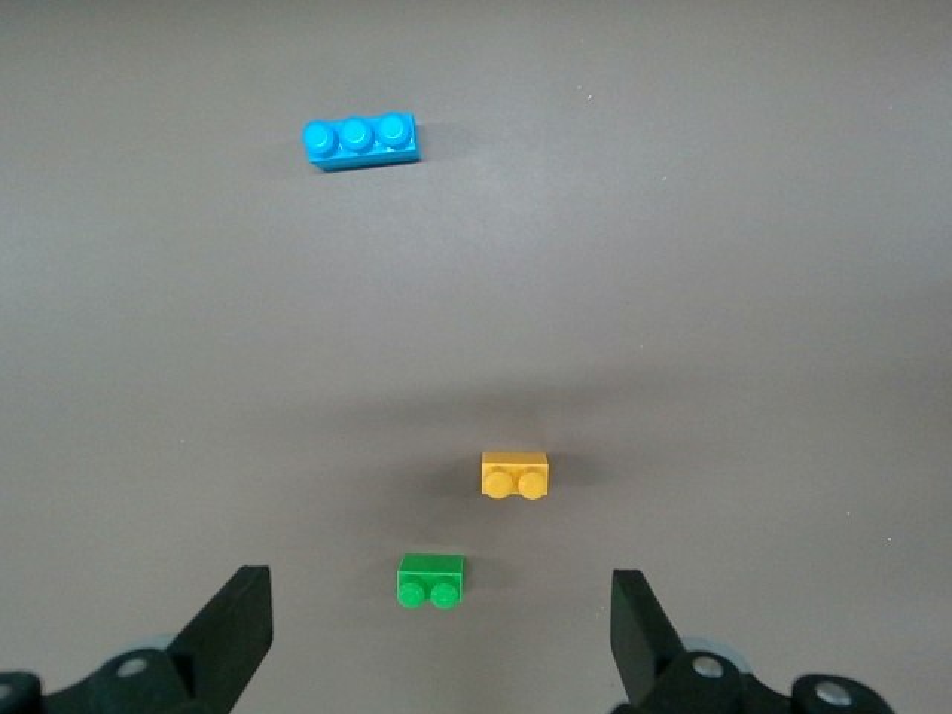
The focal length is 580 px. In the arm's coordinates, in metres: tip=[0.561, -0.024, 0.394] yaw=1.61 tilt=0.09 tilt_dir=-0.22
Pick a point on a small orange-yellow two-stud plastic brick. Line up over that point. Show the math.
Small orange-yellow two-stud plastic brick: at (510, 472)
Going straight down, the gripper lands at: (479, 354)
Offset right in the picture ≈ 0.028 m
Offset up in the picture ≈ -0.107 m
Picture right, in the arm's axes = (cos(yaw), sin(yaw)) = (cos(1.61), sin(1.61)) = (-0.039, 0.999)
Picture up, in the arm's axes = (-sin(yaw), cos(yaw)) = (-0.999, -0.039)
Move = offset right · picture right + offset up · picture up = 0.028 · (-0.039, 0.999) + (-0.107) · (-0.999, -0.039) = (0.106, 0.032) m
Goal = tip + move = (0.561, -0.024) + (0.106, 0.032) = (0.667, 0.008) m
Distance to move = √(0.106² + 0.032²) = 0.111 m
Lined up before the move (within 0.02 m)? 0.111 ≥ 0.02, so no
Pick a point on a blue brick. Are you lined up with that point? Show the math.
Blue brick: at (354, 142)
Going straight down, the gripper lands at: (479, 354)
Offset right in the picture ≈ -0.103 m
Offset up in the picture ≈ 0.191 m
Picture right, in the arm's axes = (cos(yaw), sin(yaw)) = (cos(1.61), sin(1.61)) = (-0.039, 0.999)
Picture up, in the arm's axes = (-sin(yaw), cos(yaw)) = (-0.999, -0.039)
Move = offset right · picture right + offset up · picture up = -0.103 · (-0.039, 0.999) + 0.191 · (-0.999, -0.039) = (-0.187, -0.110) m
Goal = tip + move = (0.561, -0.024) + (-0.187, -0.110) = (0.374, -0.134) m
Distance to move = √((-0.187)² + (-0.110)²) = 0.217 m
Lined up (within 0.02 m)? 0.217 ≥ 0.02, so no
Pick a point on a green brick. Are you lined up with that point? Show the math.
Green brick: at (427, 576)
Going straight down, the gripper lands at: (479, 354)
Offset right in the picture ≈ -0.053 m
Offset up in the picture ≈ -0.213 m
Picture right, in the arm's axes = (cos(yaw), sin(yaw)) = (cos(1.61), sin(1.61)) = (-0.039, 0.999)
Picture up, in the arm's axes = (-sin(yaw), cos(yaw)) = (-0.999, -0.039)
Move = offset right · picture right + offset up · picture up = -0.053 · (-0.039, 0.999) + (-0.213) · (-0.999, -0.039) = (0.215, -0.045) m
Goal = tip + move = (0.561, -0.024) + (0.215, -0.045) = (0.776, -0.069) m
Distance to move = √(0.215² + (-0.045)²) = 0.220 m
Lined up (within 0.02 m)? 0.220 ≥ 0.02, so no
